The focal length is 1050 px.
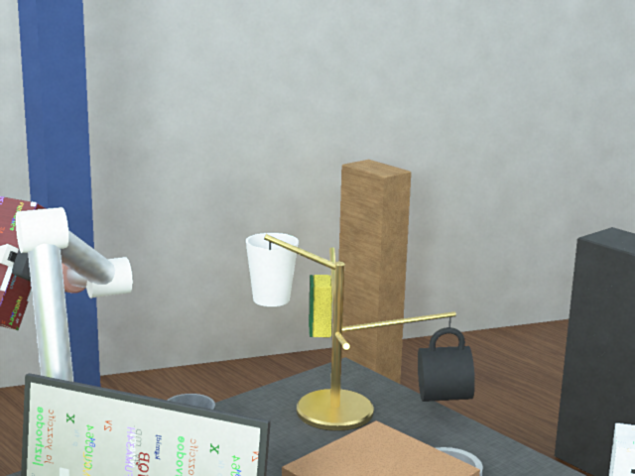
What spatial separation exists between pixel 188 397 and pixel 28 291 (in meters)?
0.348

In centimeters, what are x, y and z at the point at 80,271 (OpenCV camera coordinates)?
(-33.1, 4.6, 146.2)

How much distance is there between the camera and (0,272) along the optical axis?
1.649m

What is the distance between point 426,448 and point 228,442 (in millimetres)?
316

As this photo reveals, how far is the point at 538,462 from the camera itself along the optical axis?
1.540 m

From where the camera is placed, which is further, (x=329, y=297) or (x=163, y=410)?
(x=329, y=297)

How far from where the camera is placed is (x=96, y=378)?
284.5cm

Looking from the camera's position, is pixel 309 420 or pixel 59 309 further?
pixel 309 420

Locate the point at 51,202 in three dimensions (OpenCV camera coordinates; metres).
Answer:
(-0.667, -0.088, 2.619)

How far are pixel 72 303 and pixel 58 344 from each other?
4.582ft

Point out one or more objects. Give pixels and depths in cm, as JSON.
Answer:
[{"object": "cup", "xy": [271, 269], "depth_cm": 159.5}, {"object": "sponge", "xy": [319, 305], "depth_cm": 178.6}, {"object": "mug", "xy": [445, 370], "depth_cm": 161.8}]

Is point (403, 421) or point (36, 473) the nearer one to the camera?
point (36, 473)

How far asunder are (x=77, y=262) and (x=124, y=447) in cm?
29.4

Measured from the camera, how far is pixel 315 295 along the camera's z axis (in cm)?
178.0

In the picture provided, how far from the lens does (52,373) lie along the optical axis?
1373mm

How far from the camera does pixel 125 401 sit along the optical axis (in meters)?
1.262

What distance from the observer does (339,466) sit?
136.0cm

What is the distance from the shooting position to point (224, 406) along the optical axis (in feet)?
5.533
